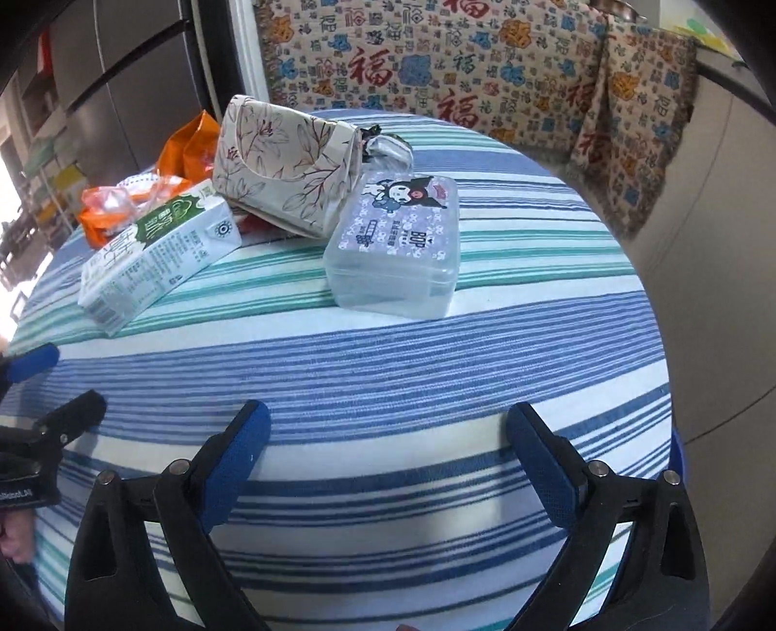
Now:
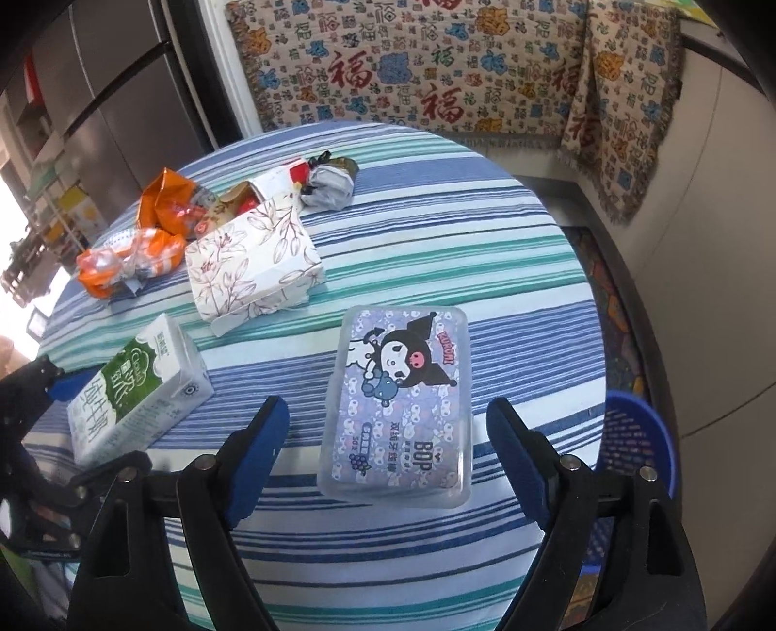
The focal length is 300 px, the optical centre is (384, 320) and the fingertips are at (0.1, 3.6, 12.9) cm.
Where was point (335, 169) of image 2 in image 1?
[395, 140]
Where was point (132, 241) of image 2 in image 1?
[152, 186]
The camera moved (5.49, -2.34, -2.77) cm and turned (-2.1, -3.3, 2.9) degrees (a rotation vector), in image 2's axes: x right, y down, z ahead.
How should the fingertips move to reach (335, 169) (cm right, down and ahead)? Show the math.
Match in image 1: (395, 140)
Lens distortion: too large to triangulate
Depth ~ 22.6 cm
Right of the camera ~ -4.1 cm
Down from the camera ~ -12.7 cm
From the fingertips = (right, down, depth) - fingertips = (-4.1, -12.7, 22.6) - (0.1, 3.6, 12.9) = (-4.2, -16.3, 9.7) cm
Between the fingers? no
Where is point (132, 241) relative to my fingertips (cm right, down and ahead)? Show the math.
Match in image 1: (152, 186)
Lens distortion: too large to triangulate
Depth ~ 18.2 cm
Right of the camera ~ -21.6 cm
Down from the camera ~ -6.8 cm
From the fingertips = (right, down, depth) - fingertips = (-21.6, -6.8, 18.2) - (0.1, 3.6, 12.9) = (-21.7, -10.4, 5.3) cm
Between the fingers? no
